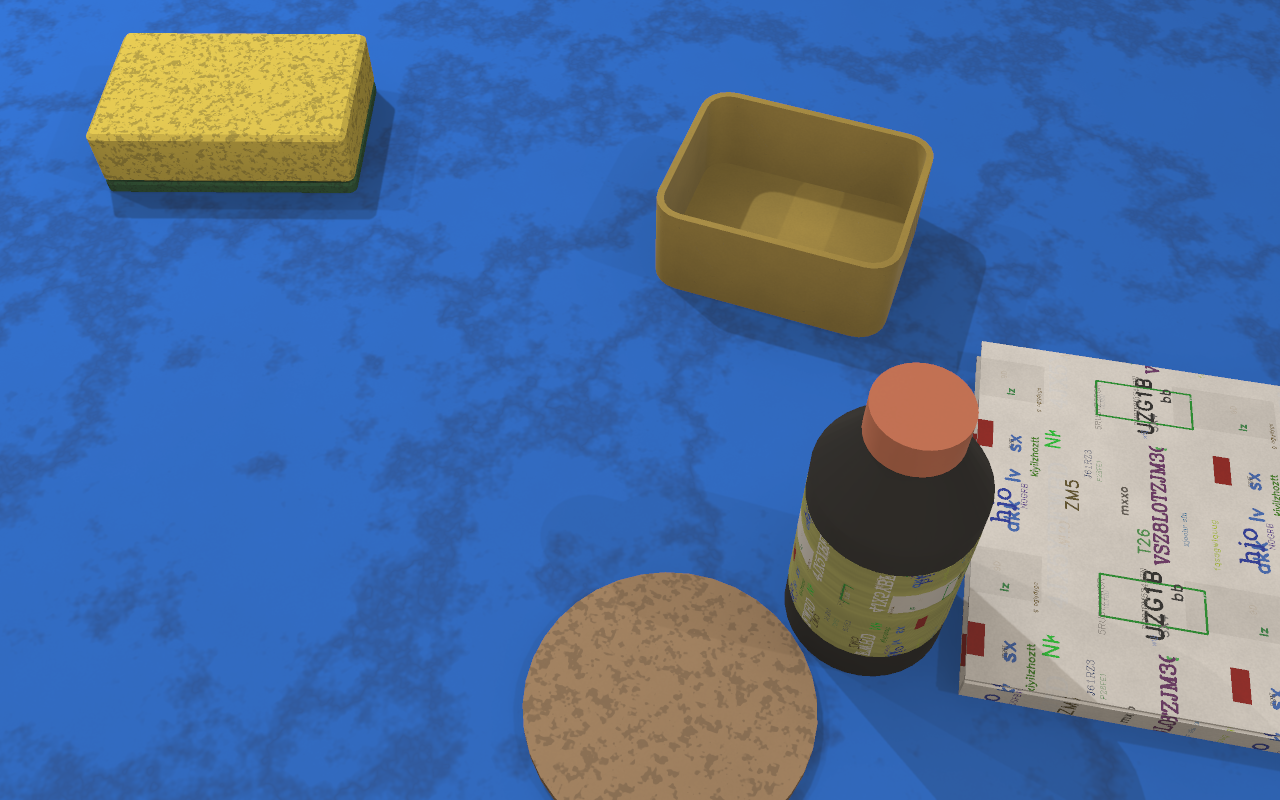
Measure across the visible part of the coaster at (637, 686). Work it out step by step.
Real size ≈ 9.5 cm
Opposite edges: (525, 686), (813, 686)
Size in the image = 813 - 525 = 288 px
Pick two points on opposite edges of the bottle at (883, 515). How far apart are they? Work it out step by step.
Real size ≈ 5.2 cm
Opposite edges: (806, 484), (973, 552)
Size in the image = √((973 - 806)² + (552 - 484)²) = 180 px
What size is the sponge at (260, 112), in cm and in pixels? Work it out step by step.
Real size ≈ 11.6 cm
Opposite edges: (95, 112), (371, 113)
Size in the image = √((371 - 95)² + (113 - 112)²) = 276 px
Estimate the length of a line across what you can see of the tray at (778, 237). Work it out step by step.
Real size ≈ 8.9 cm
Opposite edges: (759, 310), (813, 111)
Size in the image = √((813 - 759)² + (310 - 111)²) = 206 px
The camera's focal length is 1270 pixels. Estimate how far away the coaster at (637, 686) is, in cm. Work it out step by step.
Depth = focal length · real size / size in the image = 1270 · 9.5 / 288 = 41.9 cm
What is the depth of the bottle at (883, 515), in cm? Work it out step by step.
Depth = focal length · real size / size in the image = 1270 · 5.2 / 180 = 36.7 cm
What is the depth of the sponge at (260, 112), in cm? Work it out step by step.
Depth = focal length · real size / size in the image = 1270 · 11.6 / 276 = 53.4 cm
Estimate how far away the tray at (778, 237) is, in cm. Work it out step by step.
Depth = focal length · real size / size in the image = 1270 · 8.9 / 206 = 54.9 cm
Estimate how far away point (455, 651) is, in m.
0.430
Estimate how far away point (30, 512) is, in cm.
46.3
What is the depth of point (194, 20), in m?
0.633
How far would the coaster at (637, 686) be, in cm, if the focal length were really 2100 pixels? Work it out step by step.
Depth = focal length · real size / size in the image = 2100 · 9.5 / 288 = 69.3 cm
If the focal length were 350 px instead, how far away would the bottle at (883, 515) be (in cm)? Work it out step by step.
Depth = focal length · real size / size in the image = 350 · 5.2 / 180 = 10.1 cm
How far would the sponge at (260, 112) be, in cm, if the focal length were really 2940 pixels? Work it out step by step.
Depth = focal length · real size / size in the image = 2940 · 11.6 / 276 = 123.6 cm
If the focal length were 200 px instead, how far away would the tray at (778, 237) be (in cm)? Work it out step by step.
Depth = focal length · real size / size in the image = 200 · 8.9 / 206 = 8.6 cm
